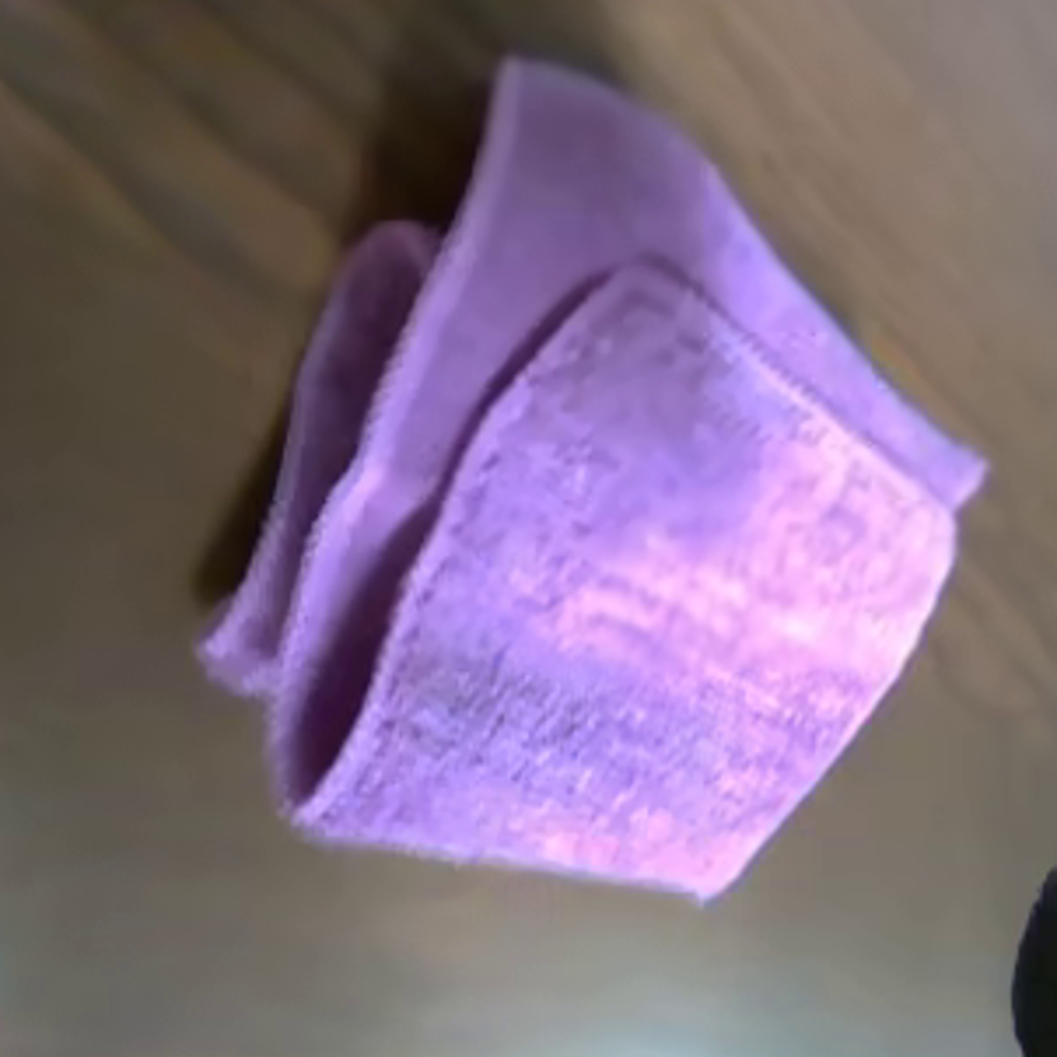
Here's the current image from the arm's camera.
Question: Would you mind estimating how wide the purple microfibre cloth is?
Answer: approximately 136 mm

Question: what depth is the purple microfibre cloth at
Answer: approximately 190 mm

